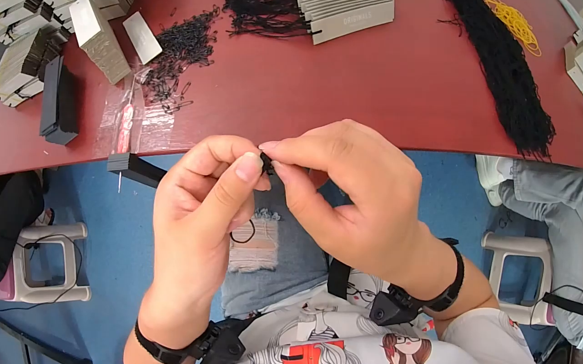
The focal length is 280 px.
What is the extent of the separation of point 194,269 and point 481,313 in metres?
0.289

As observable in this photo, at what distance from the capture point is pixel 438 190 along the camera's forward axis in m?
1.116

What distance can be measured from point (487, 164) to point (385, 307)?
0.972 m

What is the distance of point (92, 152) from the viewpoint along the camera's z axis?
290 mm

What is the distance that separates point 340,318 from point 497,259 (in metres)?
1.063

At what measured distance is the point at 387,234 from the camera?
137mm

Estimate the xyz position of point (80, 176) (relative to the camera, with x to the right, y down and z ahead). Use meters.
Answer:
(-1.036, -0.048, 1.099)

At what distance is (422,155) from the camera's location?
113.8 centimetres

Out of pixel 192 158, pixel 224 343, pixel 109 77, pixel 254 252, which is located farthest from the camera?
pixel 254 252

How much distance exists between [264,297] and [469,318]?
0.300 m

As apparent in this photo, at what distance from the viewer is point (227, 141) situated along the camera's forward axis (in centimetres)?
16.5

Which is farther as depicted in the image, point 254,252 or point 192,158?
point 254,252

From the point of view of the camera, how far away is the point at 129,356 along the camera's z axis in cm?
23.6

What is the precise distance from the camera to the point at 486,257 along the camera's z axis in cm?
105.9

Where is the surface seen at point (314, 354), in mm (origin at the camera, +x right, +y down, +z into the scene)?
(24, 155, 217)

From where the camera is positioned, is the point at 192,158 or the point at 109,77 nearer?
the point at 192,158

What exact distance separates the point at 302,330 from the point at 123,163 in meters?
0.282

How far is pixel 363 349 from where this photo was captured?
0.707ft

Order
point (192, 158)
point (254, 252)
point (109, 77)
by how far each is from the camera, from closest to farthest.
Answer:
point (192, 158), point (109, 77), point (254, 252)

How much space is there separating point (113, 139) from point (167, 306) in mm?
233

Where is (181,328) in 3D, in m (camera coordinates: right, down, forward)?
(-0.087, 0.117, 0.190)

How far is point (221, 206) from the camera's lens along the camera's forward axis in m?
0.149

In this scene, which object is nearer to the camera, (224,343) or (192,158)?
(192,158)
